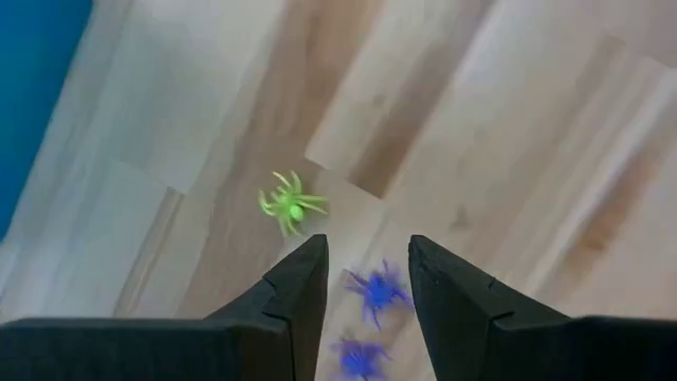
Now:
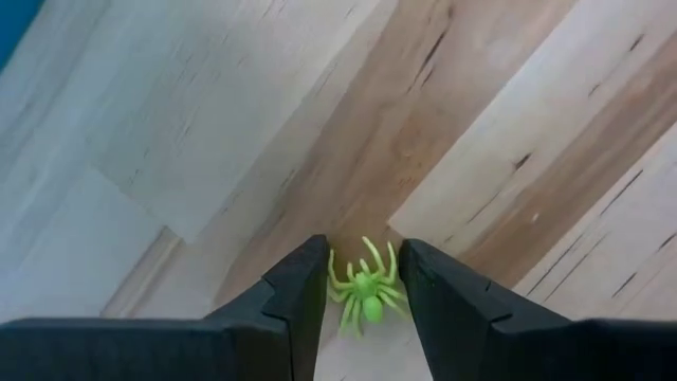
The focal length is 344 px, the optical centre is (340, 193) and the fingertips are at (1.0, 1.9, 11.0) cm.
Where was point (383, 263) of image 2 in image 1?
[290, 184]
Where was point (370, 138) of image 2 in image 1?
[282, 104]
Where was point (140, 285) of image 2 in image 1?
[159, 233]
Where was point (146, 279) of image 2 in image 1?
[162, 227]
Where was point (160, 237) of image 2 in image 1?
[167, 195]
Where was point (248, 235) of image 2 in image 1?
[219, 185]
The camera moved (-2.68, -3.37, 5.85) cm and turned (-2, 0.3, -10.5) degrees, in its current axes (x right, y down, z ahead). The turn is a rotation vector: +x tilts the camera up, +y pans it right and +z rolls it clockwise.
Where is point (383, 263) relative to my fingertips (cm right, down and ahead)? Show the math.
Match in image 1: (290, 184)
Lens distortion: small
With the camera's turn undone = (290, 184) rotated by (2, -0.3, 10.5) degrees = (292, 163)
Shift in y = 163 - 263 = -100 px
Pixels from centre = 163 - 193 = -30 px
Depth = (focal length · move down - pixels from centre · move ahead) / shift = (344 · (-3.37) - (-30) · 5.85) / (-100) = (-1159.28 - (-175.5)) / (-100) = -983.78 / (-100) = 9.8 cm
Right of the camera = (x - centre x) · depth / focal length = (383 - 340) · 9.8 / 344 = 1.2 cm
Down from the camera = (y - centre y) · depth / focal length = (263 - 193) · 9.8 / 344 = 2.0 cm
Offset = (right, down, depth) - fingertips = (1.2, 2.0, 9.8) - (1.0, 1.9, 11.0) = (0.2, 0.1, -1.2) cm
Is that point where the fingertips would close? yes
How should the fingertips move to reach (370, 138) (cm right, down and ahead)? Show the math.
Match in image 1: (282, 104)
Lens distortion: small
With the camera's turn undone = (282, 104) rotated by (2, -0.3, 10.5) degrees = (298, 82)
Shift in x = 298 - 370 = -72 px
Pixels from centre = 298 - 340 = -42 px
Depth = (focal length · move right - pixels from centre · move ahead) / shift = (344 · (-2.68) - (-42) · 5.85) / (-72) = (-921.92 - (-245.7)) / (-72) = -676.22 / (-72) = 9.4 cm
Right of the camera = (x - centre x) · depth / focal length = (370 - 340) · 9.4 / 344 = 0.8 cm
Down from the camera = (y - centre y) · depth / focal length = (138 - 193) · 9.4 / 344 = -1.5 cm
Offset = (right, down, depth) - fingertips = (0.8, -1.5, 9.4) - (1.0, 1.9, 11.0) = (-0.2, -3.4, -1.6) cm
Is that point where the fingertips would close? no
